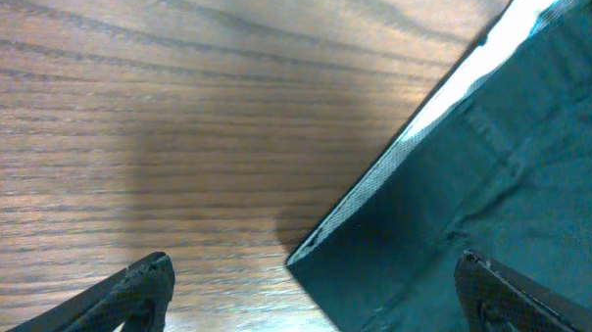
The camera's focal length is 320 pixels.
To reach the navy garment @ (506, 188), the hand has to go right.
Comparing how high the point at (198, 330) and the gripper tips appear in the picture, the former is lower.
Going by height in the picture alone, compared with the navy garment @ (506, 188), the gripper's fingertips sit lower.
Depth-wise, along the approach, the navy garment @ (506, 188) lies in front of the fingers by 0.080 m.
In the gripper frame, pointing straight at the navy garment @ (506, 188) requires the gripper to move down.
